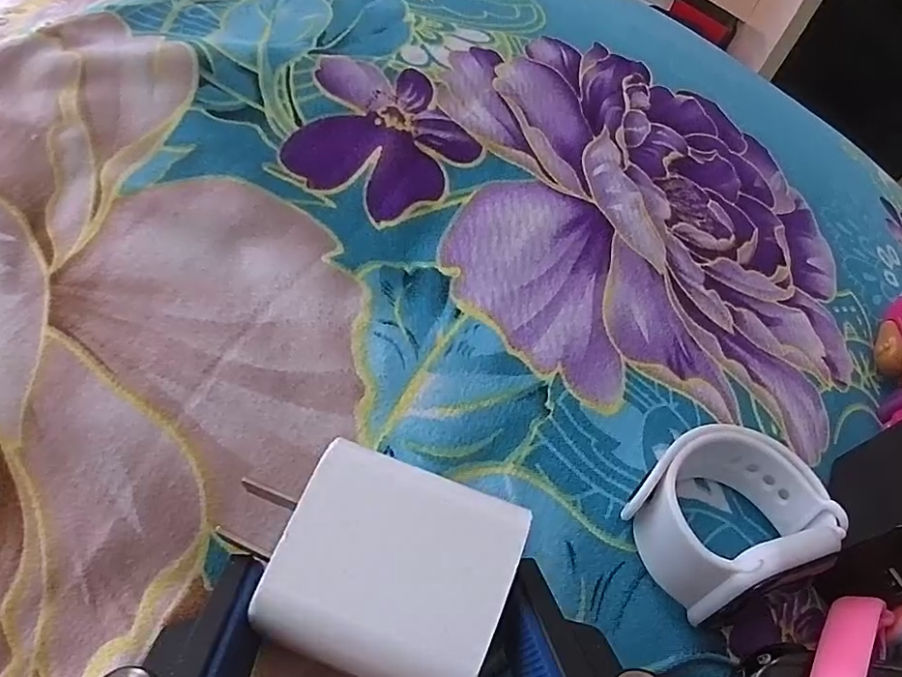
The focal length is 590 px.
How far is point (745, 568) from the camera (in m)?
0.107
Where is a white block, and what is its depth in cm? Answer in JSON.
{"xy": [389, 576], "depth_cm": 10.3}
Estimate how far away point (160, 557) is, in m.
0.118
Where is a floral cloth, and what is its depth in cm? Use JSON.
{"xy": [270, 179], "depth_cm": 16.5}
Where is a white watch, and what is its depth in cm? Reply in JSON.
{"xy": [738, 458], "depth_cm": 13.8}
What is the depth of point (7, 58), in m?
0.159
